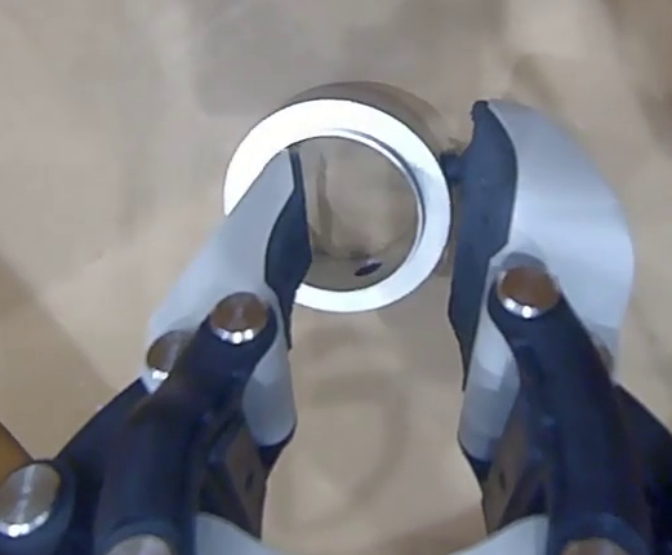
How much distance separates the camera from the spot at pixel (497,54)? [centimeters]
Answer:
12.3 cm
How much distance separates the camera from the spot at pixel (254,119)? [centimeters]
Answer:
13.9 cm
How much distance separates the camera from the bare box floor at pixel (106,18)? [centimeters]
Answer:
13.4 cm
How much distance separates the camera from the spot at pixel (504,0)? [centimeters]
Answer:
11.7 cm
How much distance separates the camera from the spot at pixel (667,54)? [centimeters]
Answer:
11.7 cm
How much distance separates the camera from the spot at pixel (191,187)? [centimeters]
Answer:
15.1 cm
